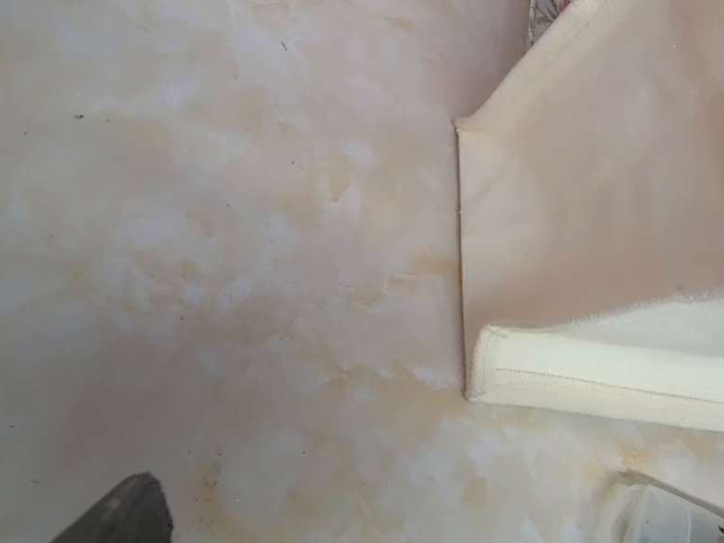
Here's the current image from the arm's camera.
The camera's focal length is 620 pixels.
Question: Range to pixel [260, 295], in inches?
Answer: 9.3 inches

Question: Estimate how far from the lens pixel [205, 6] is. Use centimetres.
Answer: 27.5 centimetres

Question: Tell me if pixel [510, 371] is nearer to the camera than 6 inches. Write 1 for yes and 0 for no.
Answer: 0

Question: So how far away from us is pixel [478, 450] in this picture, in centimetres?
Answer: 24.0 centimetres

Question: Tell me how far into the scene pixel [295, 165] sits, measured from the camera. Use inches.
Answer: 10.2 inches

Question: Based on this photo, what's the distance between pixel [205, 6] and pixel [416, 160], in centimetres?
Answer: 11.4 centimetres

